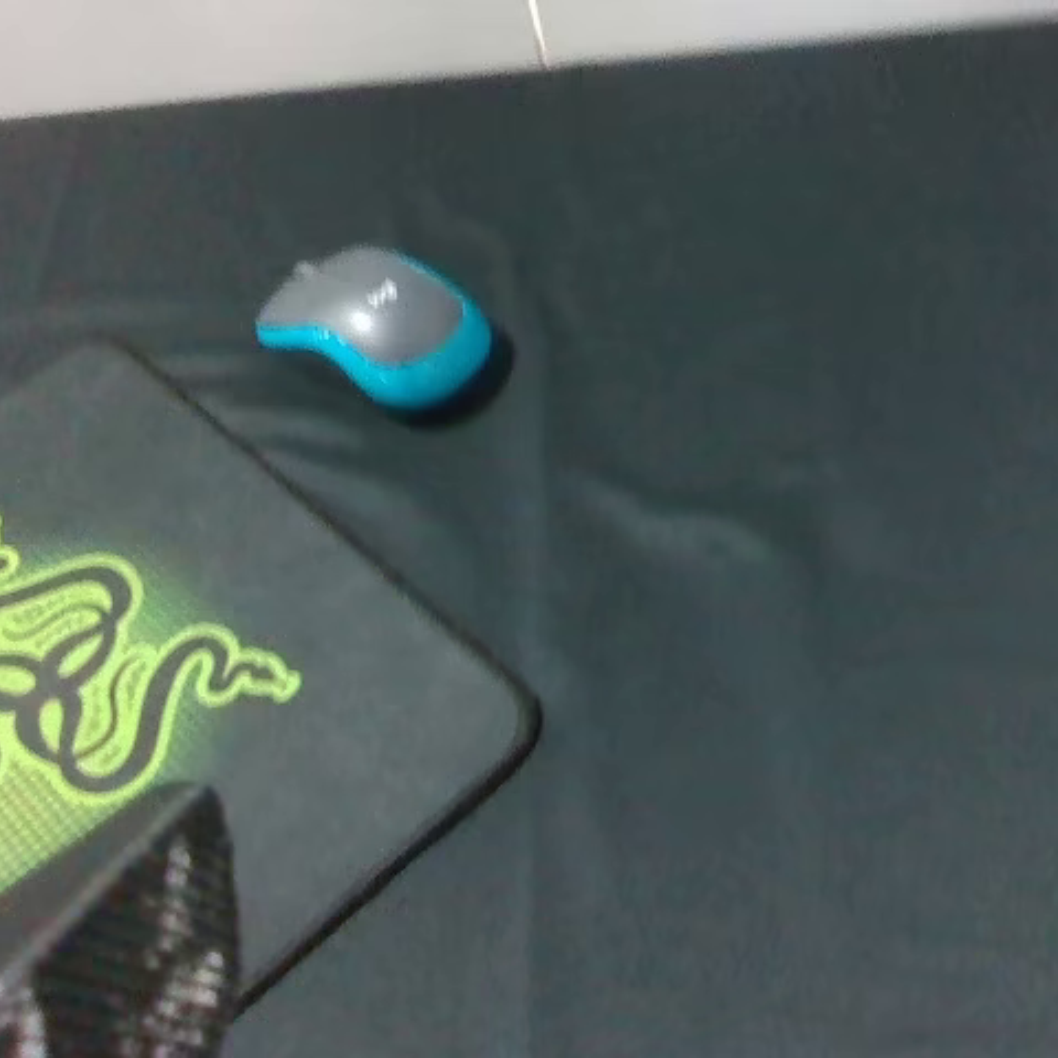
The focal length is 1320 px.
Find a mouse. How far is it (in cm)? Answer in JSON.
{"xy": [391, 320], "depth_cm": 46.5}
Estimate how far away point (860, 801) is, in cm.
37.5
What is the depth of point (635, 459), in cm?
46.5
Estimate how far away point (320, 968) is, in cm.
36.3
